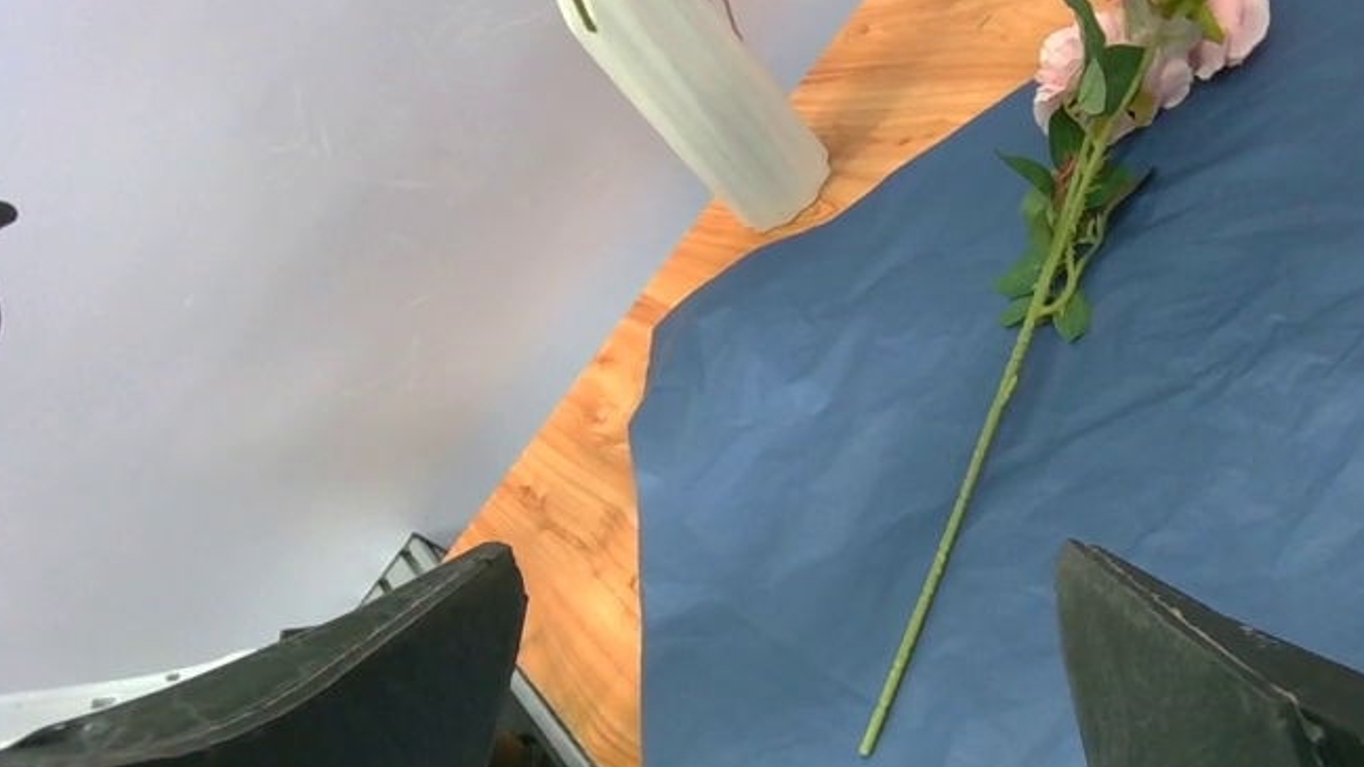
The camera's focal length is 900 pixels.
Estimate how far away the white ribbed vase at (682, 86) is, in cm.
58.5
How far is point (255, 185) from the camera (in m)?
0.611
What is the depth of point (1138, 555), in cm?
36.7
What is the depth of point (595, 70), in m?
0.717
